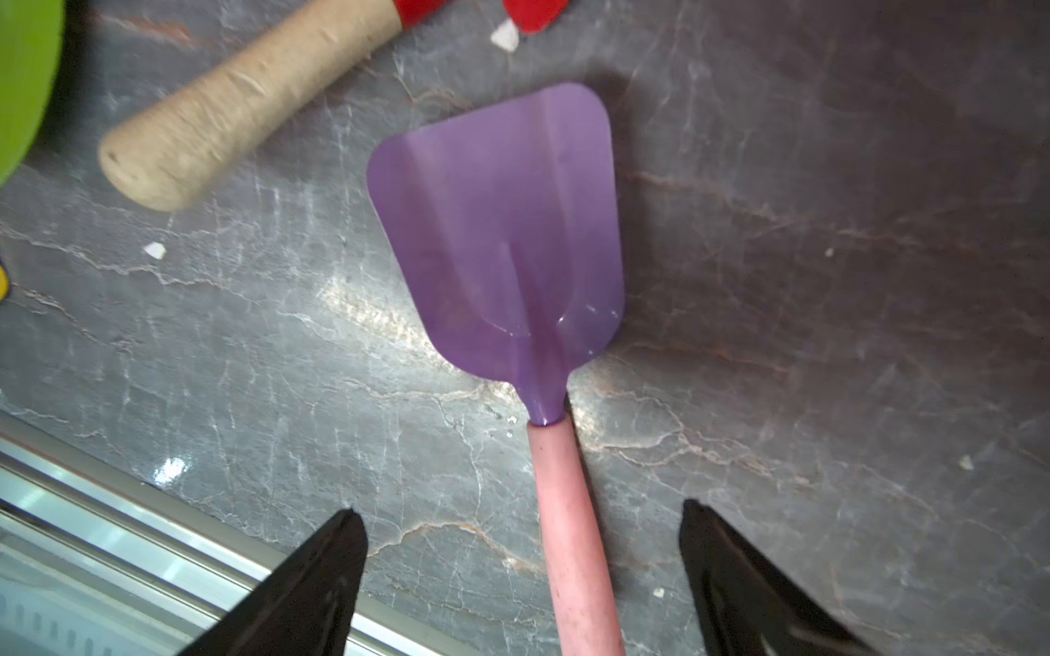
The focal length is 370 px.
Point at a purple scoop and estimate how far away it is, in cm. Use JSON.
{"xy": [500, 239], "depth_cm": 12.5}
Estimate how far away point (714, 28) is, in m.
0.112
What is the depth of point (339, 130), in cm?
13.1
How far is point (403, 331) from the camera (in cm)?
14.8
